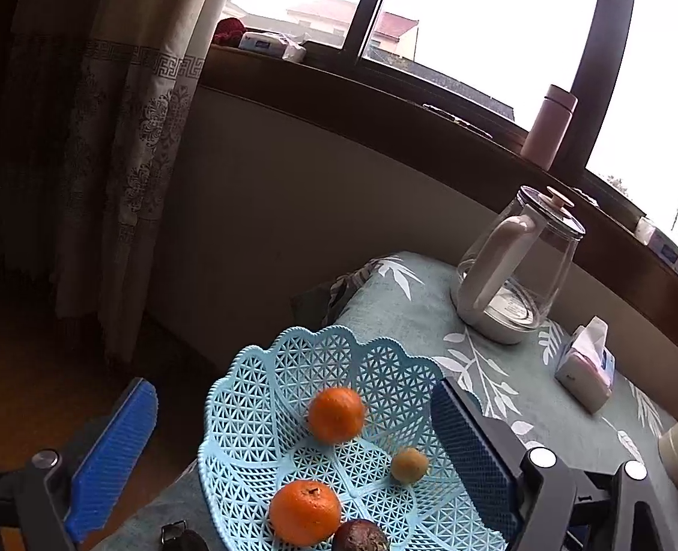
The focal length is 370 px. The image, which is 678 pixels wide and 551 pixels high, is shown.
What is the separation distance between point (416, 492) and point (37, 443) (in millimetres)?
963

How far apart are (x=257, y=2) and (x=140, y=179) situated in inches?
22.87

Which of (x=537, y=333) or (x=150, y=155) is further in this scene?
(x=150, y=155)

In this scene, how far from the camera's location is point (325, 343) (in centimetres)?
25.9

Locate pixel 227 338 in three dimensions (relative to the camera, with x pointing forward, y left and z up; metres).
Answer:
(0.990, 0.308, -0.177)

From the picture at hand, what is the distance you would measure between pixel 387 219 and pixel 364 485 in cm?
56.3

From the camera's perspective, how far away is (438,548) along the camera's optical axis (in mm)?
188

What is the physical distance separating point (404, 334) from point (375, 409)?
0.120 meters

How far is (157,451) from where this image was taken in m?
0.825

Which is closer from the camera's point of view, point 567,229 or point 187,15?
point 567,229

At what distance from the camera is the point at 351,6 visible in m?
0.713

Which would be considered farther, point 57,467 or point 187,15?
point 187,15

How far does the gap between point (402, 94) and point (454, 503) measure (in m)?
0.766

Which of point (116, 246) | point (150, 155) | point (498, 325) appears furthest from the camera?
point (116, 246)

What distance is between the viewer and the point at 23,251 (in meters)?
0.984

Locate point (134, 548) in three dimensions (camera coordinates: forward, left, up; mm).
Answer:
(135, 104, -148)

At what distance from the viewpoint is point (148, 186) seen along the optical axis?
0.757m

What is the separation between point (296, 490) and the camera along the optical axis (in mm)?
169

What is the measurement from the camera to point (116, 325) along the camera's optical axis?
0.896 m

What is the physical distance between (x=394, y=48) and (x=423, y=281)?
590 millimetres

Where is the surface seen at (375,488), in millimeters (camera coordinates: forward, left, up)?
(222, -29, -145)

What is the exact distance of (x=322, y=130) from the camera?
706 mm

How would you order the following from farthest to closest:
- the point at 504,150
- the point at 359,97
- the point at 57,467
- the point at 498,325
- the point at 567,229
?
the point at 359,97 → the point at 504,150 → the point at 498,325 → the point at 567,229 → the point at 57,467
